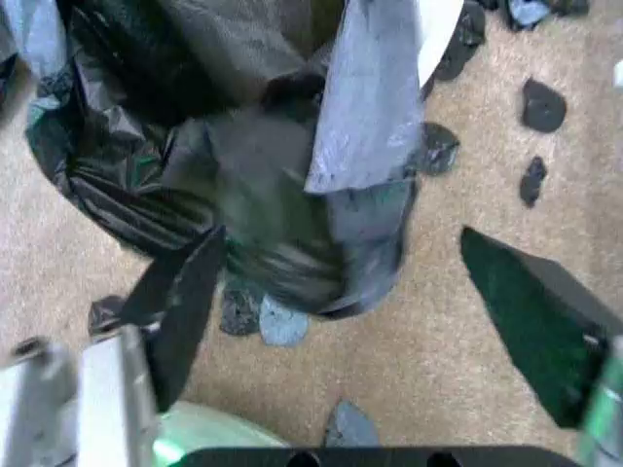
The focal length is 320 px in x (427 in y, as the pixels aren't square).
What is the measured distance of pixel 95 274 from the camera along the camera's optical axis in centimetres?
46.1

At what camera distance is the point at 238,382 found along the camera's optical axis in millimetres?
402

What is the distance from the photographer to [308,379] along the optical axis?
0.39 metres

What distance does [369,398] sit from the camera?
0.38 metres

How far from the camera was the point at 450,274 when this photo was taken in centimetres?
40.4

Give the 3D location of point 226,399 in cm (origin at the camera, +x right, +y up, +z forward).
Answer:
(-10.4, -15.6, 39.9)

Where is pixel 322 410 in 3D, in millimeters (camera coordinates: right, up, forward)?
(17, -160, 383)

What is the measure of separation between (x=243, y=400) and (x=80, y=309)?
0.26 m

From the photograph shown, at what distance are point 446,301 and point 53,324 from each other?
0.54m

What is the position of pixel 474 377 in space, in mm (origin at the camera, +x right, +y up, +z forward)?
(197, -127, 373)

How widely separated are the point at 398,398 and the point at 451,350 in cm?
7.8

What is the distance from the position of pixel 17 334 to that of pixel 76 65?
0.41 meters

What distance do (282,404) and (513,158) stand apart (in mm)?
393

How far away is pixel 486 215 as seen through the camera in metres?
0.42

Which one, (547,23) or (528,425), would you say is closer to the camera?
(528,425)

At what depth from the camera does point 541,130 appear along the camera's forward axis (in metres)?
0.43

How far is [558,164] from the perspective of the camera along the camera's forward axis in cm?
42.1

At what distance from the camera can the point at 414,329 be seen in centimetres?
39.3

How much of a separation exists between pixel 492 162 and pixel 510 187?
34mm
